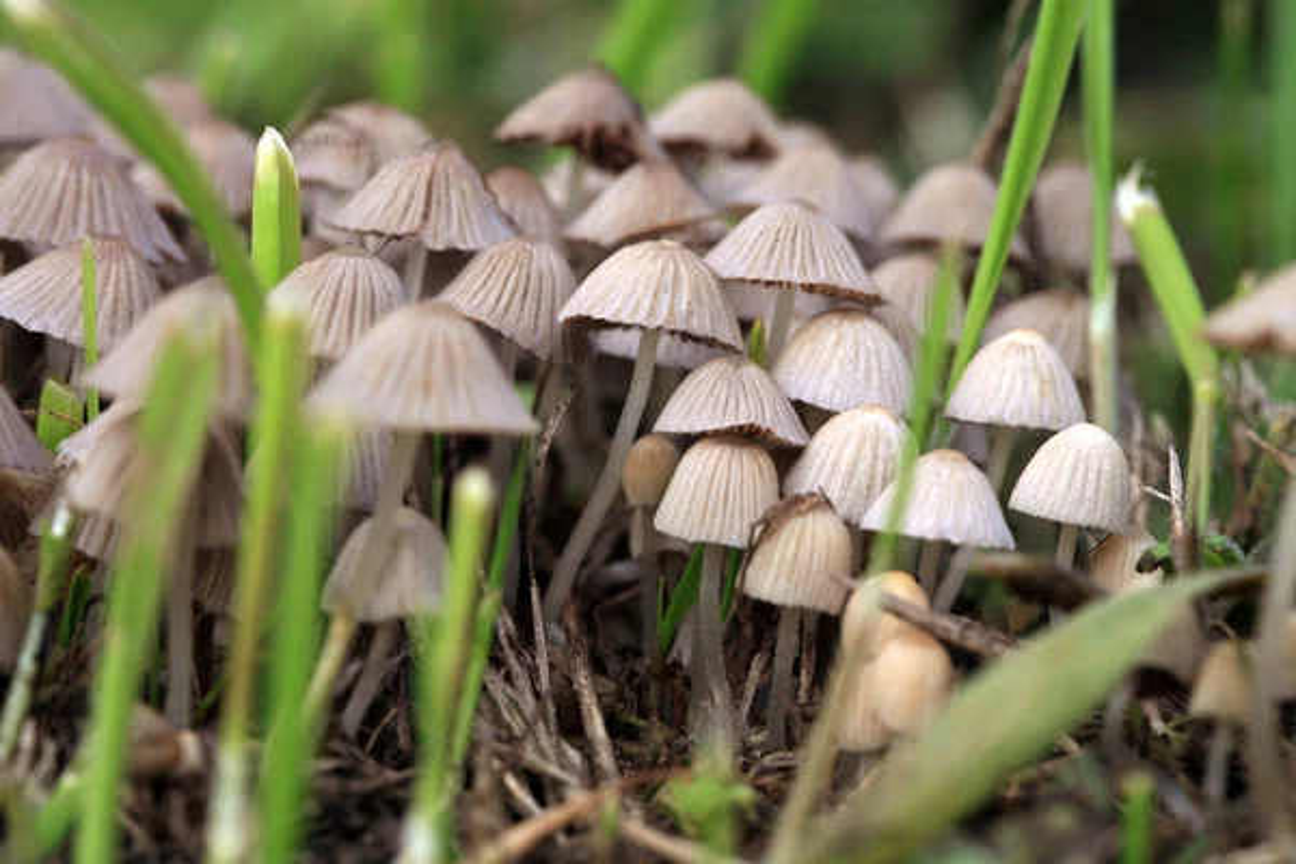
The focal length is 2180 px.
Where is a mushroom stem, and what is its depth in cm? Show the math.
Position in the image: (603, 478)
Opposite edges: (549, 621), (659, 333)
Span in pixels = sqrt((659 - 549)^2 + (621 - 333)^2) = 308 px
Physical span: about 2.6 cm
Distance = focal length * physical span / span in pixels = 2180 * 2.6 / 308 = 18.4 cm
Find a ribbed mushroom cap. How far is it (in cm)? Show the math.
Position in the image: (424, 376)
Opposite edges: (335, 366), (513, 389)
Span in pixels = sqrt((513 - 335)^2 + (389 - 366)^2) = 179 px
Physical span: about 1.2 cm
Distance = focal length * physical span / span in pixels = 2180 * 1.2 / 179 = 14.6 cm
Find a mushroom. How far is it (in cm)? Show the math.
Position in the image: (649, 309)
Opposite edges: (554, 621), (675, 245)
Span in pixels = sqrt((675 - 554)^2 + (621 - 245)^2) = 395 px
Physical span: about 3.1 cm
Distance = focal length * physical span / span in pixels = 2180 * 3.1 / 395 = 17.1 cm
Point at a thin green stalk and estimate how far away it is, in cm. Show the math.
Position in the image: (89, 322)
Opposite edges: (87, 238), (91, 422)
Span in pixels = sqrt((91 - 87)^2 + (422 - 238)^2) = 184 px
Physical span: about 1.4 cm
Distance = focal length * physical span / span in pixels = 2180 * 1.4 / 184 = 16.6 cm
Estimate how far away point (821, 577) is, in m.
0.162
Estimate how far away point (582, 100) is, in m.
0.214
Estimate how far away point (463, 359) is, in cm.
14.8
